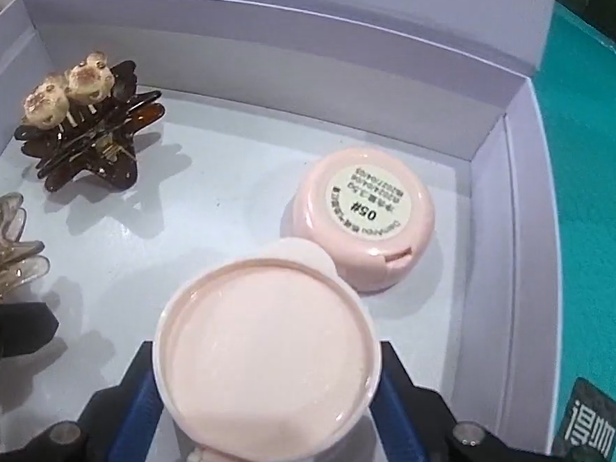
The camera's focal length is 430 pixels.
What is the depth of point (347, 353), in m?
0.099
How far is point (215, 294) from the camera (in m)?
0.105
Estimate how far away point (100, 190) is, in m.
0.167
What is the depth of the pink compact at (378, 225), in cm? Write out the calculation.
Actual size ~ 4.8 cm
Edges: (312, 167), (418, 260)
Size in pixels = sqrt((418 - 312)**2 + (260 - 167)**2) = 141 px
Depth = focal length * actual size / size in pixels = 430 * 4.8 / 141 = 14.6 cm
